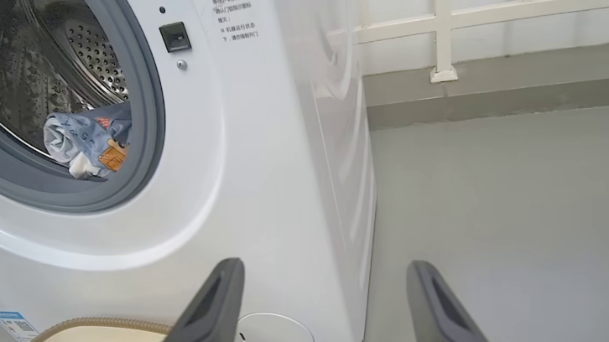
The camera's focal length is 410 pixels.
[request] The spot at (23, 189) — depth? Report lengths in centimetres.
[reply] 48.0 cm.
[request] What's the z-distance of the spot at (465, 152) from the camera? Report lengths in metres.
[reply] 0.946 m.
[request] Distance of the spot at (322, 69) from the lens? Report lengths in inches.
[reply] 16.5 in.
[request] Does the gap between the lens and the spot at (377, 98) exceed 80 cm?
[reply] Yes.
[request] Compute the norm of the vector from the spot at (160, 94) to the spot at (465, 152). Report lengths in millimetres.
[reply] 759 mm.
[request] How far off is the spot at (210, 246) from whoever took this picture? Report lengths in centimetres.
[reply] 44.0 cm.
